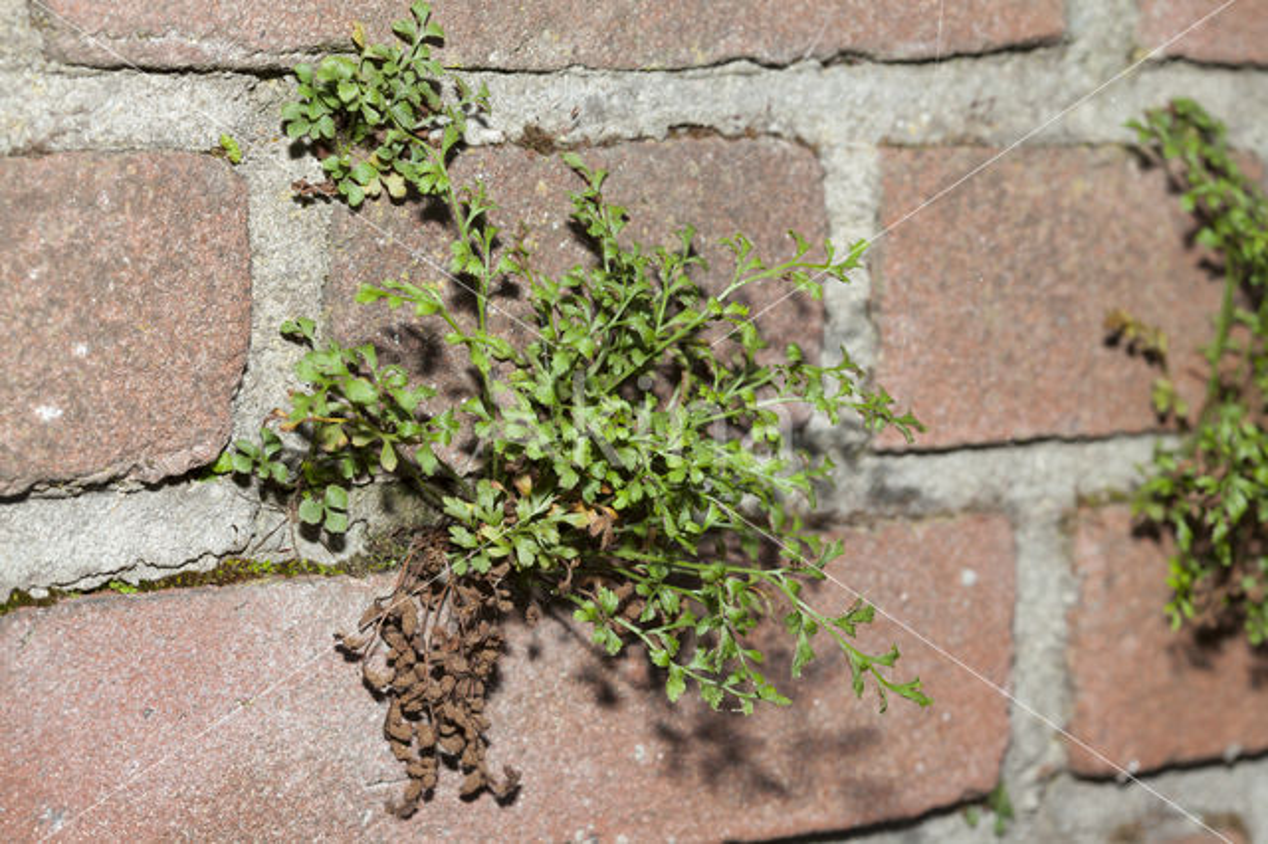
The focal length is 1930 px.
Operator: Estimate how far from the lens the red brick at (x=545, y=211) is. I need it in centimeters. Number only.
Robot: 38.7
